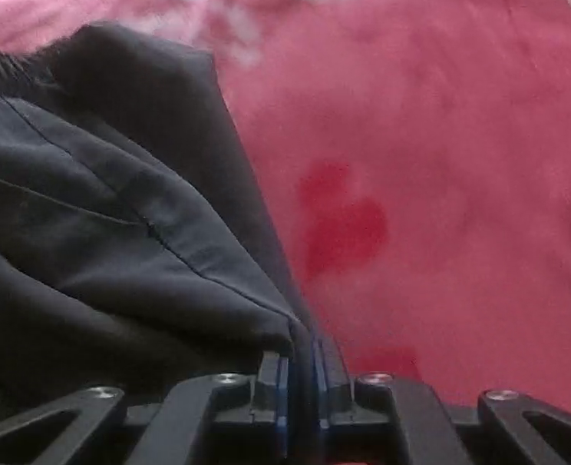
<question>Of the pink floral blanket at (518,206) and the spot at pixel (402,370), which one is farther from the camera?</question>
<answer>the pink floral blanket at (518,206)</answer>
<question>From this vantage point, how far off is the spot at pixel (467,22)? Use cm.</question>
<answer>39.6 cm</answer>
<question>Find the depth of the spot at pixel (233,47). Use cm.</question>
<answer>39.5 cm</answer>
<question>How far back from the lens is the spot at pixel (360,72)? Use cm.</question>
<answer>36.7 cm</answer>
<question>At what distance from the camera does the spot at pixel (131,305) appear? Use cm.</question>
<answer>16.4 cm</answer>
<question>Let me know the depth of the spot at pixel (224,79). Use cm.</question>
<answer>37.5 cm</answer>
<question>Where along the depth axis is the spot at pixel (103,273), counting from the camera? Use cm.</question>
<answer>17.1 cm</answer>
